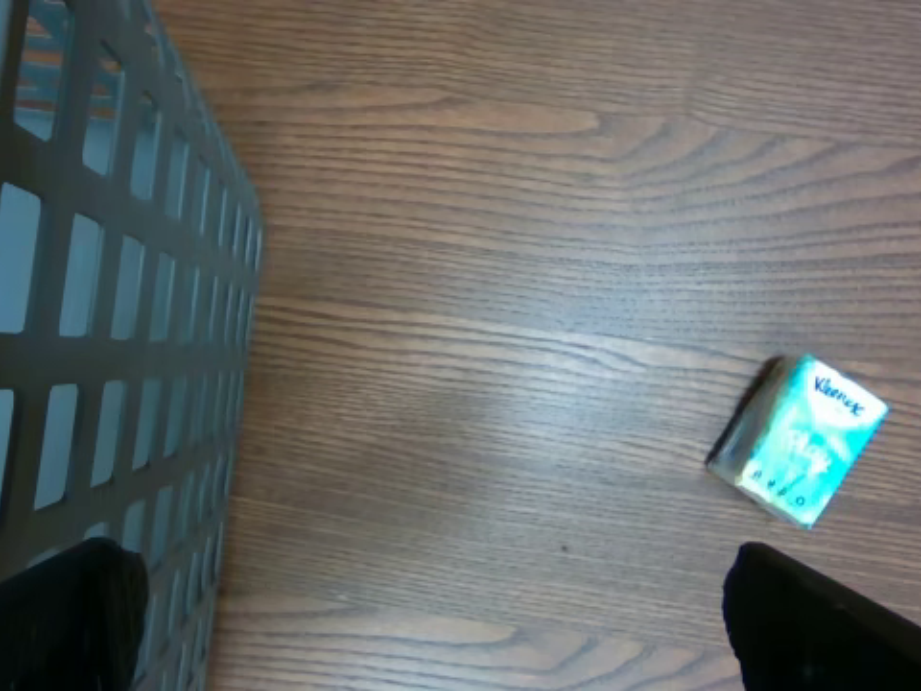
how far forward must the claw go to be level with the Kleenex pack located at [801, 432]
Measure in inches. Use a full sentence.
The approach depth from the fingertips to the Kleenex pack located at [801, 432] is about 7.3 inches.
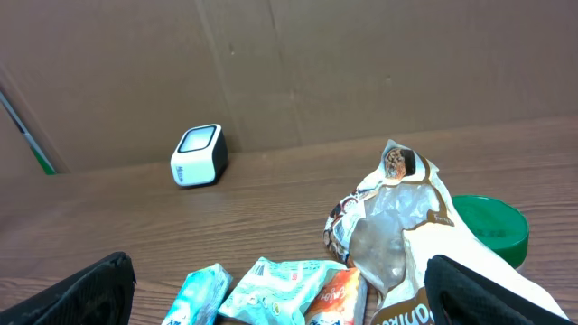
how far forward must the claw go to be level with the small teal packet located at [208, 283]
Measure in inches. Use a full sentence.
The approach depth from the fingertips to the small teal packet located at [208, 283] is about 5.8 inches.
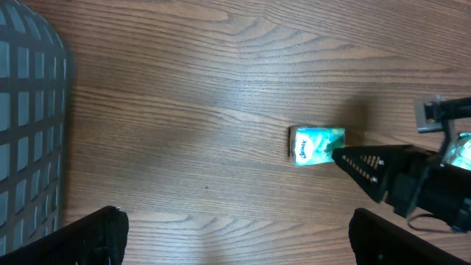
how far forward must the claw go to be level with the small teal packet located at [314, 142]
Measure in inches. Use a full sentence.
The approach depth from the fingertips to the small teal packet located at [314, 142] is about 8.6 inches.
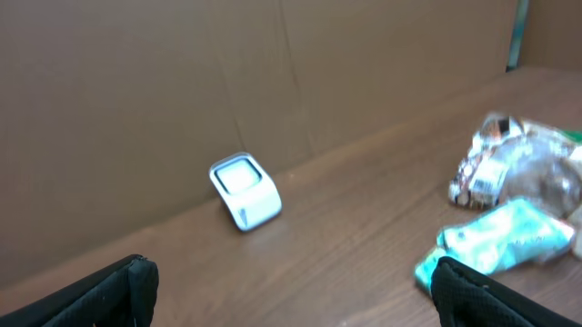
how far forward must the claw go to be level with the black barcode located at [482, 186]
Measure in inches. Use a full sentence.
The approach depth from the fingertips to the black barcode located at [482, 186] is about 11.9 inches.
